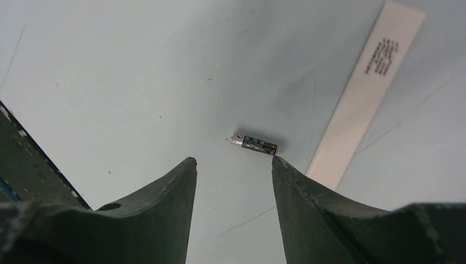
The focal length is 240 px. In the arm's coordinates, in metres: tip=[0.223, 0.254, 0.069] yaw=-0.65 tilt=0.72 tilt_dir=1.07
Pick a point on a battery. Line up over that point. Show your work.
Battery: pixel (247, 141)
Spot straight below the gripper: (242, 141)
Offset right in the image ≈ 0.004 m
Offset up in the image ≈ 0.000 m
Image right, in the arm's axes = (cos(yaw), sin(yaw)) = (cos(-0.65), sin(-0.65)) = (0.796, -0.605)
Image up, in the arm's axes = (-sin(yaw), cos(yaw)) = (0.605, 0.796)
Move = offset right × image right + offset up × image up = 0.004 × (0.796, -0.605) + 0.000 × (0.605, 0.796) = (0.003, -0.002) m
New position = tip + move = (0.223, 0.254) + (0.003, -0.002) = (0.226, 0.252) m
Length of the move = √(0.003² + (-0.002)²) = 0.004 m
Lined up before the move (within 0.02 m)? 0.004 < 0.02, so yes
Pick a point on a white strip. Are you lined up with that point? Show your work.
White strip: pixel (400, 18)
Spot straight below the gripper: (242, 141)
Offset right in the image ≈ 0.114 m
Offset up in the image ≈ 0.094 m
Image right, in the arm's axes = (cos(yaw), sin(yaw)) = (cos(-0.65), sin(-0.65)) = (0.796, -0.605)
Image up, in the arm's axes = (-sin(yaw), cos(yaw)) = (0.605, 0.796)
Move = offset right × image right + offset up × image up = 0.114 × (0.796, -0.605) + 0.094 × (0.605, 0.796) = (0.148, 0.006) m
New position = tip + move = (0.223, 0.254) + (0.148, 0.006) = (0.371, 0.260) m
Length of the move = √(0.148² + 0.006²) = 0.148 m
Lined up (within 0.02 m)? 0.148 ≥ 0.02, so no
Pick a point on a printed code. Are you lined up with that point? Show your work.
Printed code: pixel (386, 50)
Spot straight below the gripper: (242, 141)
Offset right in the image ≈ 0.107 m
Offset up in the image ≈ 0.072 m
Image right, in the arm's axes = (cos(yaw), sin(yaw)) = (cos(-0.65), sin(-0.65)) = (0.796, -0.605)
Image up, in the arm's axes = (-sin(yaw), cos(yaw)) = (0.605, 0.796)
Move = offset right × image right + offset up × image up = 0.107 × (0.796, -0.605) + 0.072 × (0.605, 0.796) = (0.129, -0.007) m
New position = tip + move = (0.223, 0.254) + (0.129, -0.007) = (0.352, 0.247) m
Length of the move = √(0.129² + (-0.007)²) = 0.129 m
Lined up (within 0.02 m)? 0.129 ≥ 0.02, so no
